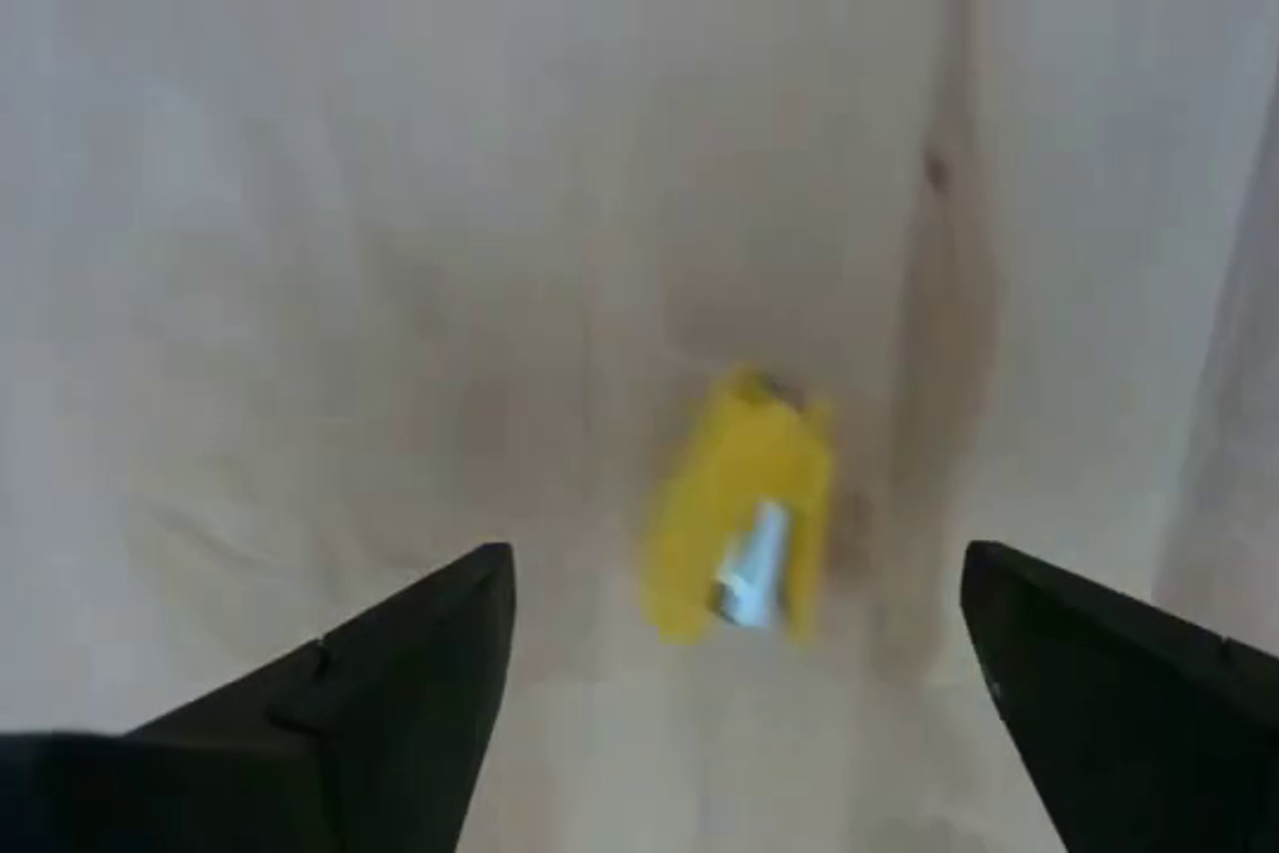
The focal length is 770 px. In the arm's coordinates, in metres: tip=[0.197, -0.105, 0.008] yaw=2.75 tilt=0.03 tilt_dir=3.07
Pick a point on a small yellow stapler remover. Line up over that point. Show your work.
Small yellow stapler remover: pixel (735, 508)
Where the gripper would land: (730, 543)
Offset right in the image ≈ 0.001 m
Offset up in the image ≈ 0.006 m
Image right, in the arm's axes = (cos(yaw), sin(yaw)) = (cos(2.75), sin(2.75)) = (-0.924, 0.382)
Image up, in the arm's axes = (-sin(yaw), cos(yaw)) = (-0.382, -0.924)
Move = offset right × image right + offset up × image up = 0.001 × (-0.924, 0.382) + 0.006 × (-0.382, -0.924) = (-0.003, -0.005) m
Target = tip + move = (0.197, -0.105) + (-0.003, -0.005) = (0.194, -0.110) m
Distance to move = √((-0.003)² + (-0.005)²) = 0.006 m
Lined up already (within 0.02 m)? 0.006 < 0.02, so yes
